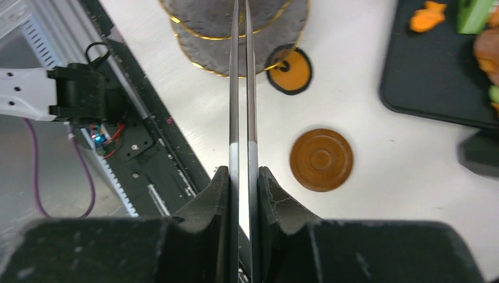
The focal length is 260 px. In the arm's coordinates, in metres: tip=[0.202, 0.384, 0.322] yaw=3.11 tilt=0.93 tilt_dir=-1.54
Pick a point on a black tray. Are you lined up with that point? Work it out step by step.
Black tray: at (435, 84)
Where the gripper would land if it went straight down: (262, 159)
Offset right in the image ≈ 0.294 m
Offset up in the image ≈ 0.127 m
Image right, in the arm's axes = (cos(yaw), sin(yaw)) = (cos(3.11), sin(3.11)) = (-1.000, 0.032)
Image up, in the arm's axes = (-sin(yaw), cos(yaw)) = (-0.032, -1.000)
Move = offset right * image right + offset up * image up = 0.294 * (-1.000, 0.032) + 0.127 * (-0.032, -1.000) = (-0.298, -0.118) m
Target = tip + move = (0.202, 0.384) + (-0.298, -0.118) = (-0.096, 0.266) m
Length of the move = sqrt((-0.298)^2 + (-0.118)^2) = 0.321 m
Lined up (within 0.02 m)? 0.321 >= 0.02, so no
